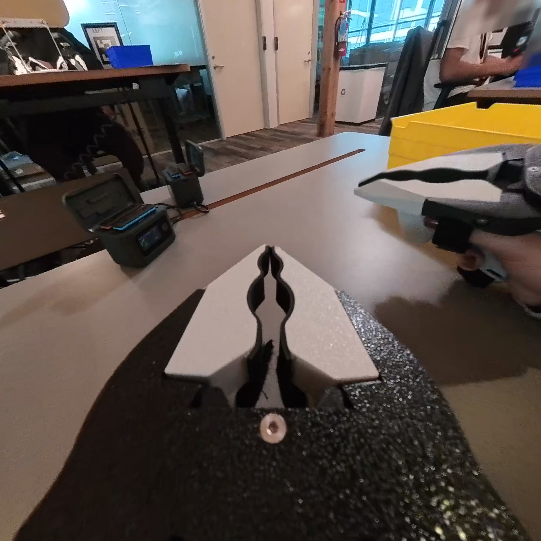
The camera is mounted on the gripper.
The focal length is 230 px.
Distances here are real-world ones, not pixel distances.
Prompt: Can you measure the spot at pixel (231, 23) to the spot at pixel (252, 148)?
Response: 1731 millimetres.

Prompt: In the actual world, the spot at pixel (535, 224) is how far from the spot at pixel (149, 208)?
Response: 341 millimetres.

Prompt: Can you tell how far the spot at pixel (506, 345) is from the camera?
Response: 176 millimetres.

